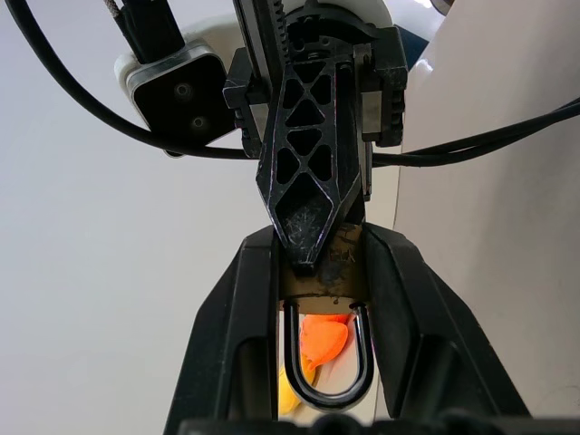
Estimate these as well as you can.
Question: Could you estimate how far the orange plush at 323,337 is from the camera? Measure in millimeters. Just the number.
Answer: 442

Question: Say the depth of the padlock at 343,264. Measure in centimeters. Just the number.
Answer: 8.7

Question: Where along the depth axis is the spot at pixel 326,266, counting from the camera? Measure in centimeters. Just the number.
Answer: 8.5

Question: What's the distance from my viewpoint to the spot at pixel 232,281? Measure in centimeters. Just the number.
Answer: 7.2

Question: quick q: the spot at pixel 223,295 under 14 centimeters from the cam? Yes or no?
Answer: yes

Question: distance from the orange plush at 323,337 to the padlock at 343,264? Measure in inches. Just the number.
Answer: 15.1

